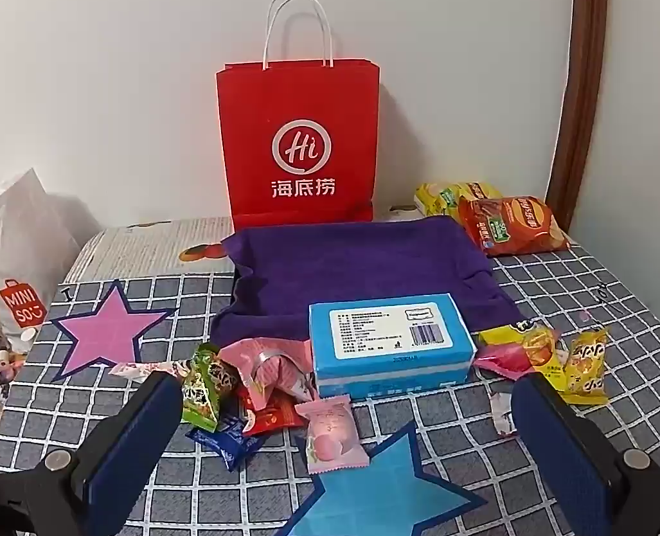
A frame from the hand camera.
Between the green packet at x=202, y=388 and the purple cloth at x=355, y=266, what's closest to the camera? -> the green packet
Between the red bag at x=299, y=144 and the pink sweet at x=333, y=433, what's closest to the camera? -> the pink sweet
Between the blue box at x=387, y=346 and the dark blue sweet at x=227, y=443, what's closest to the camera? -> the dark blue sweet
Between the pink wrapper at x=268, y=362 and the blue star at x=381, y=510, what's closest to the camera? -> the blue star
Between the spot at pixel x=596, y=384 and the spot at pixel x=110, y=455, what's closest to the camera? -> the spot at pixel x=110, y=455
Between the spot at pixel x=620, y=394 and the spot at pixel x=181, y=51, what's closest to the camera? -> the spot at pixel x=620, y=394
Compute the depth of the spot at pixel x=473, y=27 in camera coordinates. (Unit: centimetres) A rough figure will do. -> 58 cm
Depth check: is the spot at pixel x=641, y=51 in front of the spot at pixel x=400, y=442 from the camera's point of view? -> no
